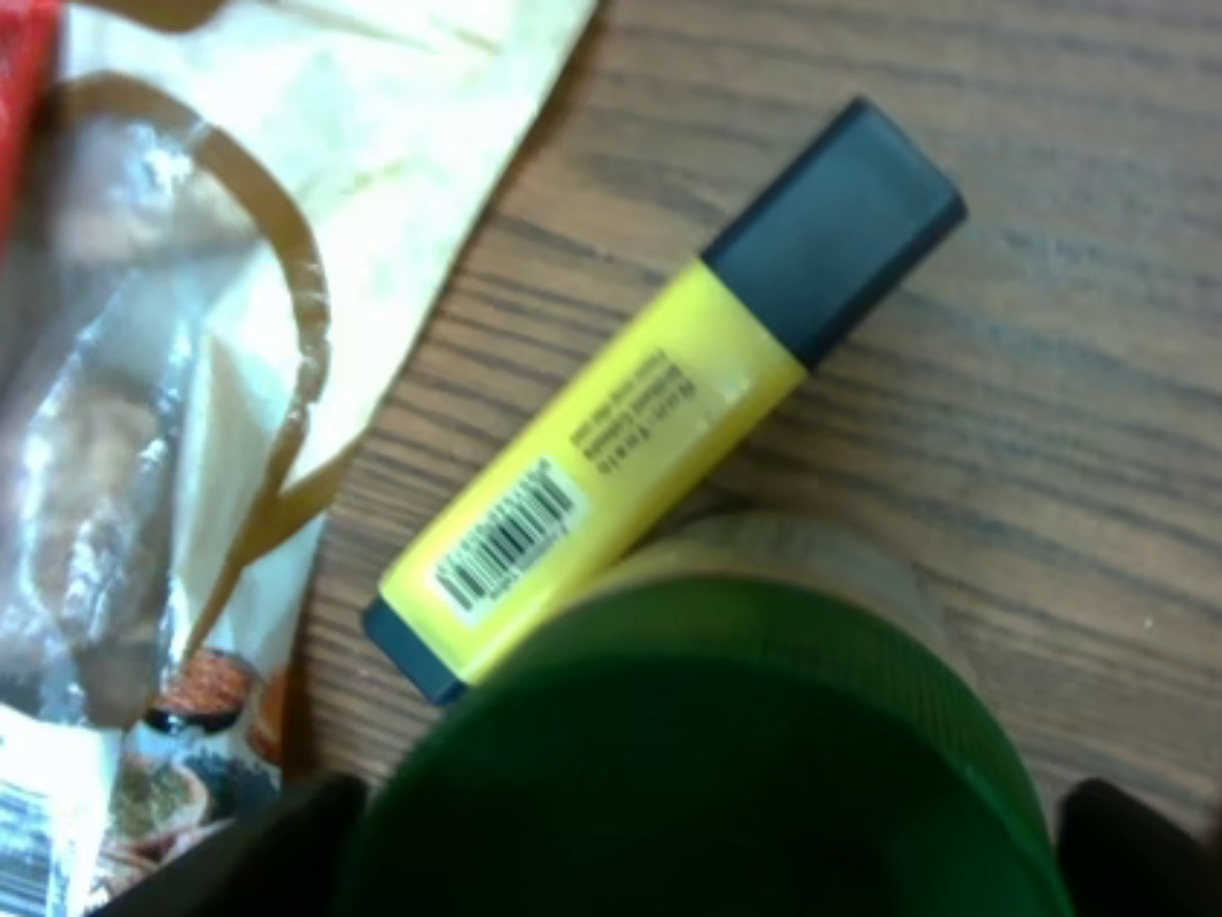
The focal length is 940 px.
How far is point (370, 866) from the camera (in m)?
0.08
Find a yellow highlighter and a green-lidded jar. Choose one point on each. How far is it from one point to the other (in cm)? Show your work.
Yellow highlighter: at (721, 343), depth ≈ 14.1 cm
Green-lidded jar: at (709, 816), depth ≈ 7.4 cm
Offset in the image plane ≈ 4.7 cm
Depth offset = 14.1 − 7.4 = 6.7 cm
Distance = √(offset in the image plane² + depth offset²) = √(4.7² + 6.7²) = 8.2 cm
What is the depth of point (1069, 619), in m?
0.15
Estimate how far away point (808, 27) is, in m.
0.15
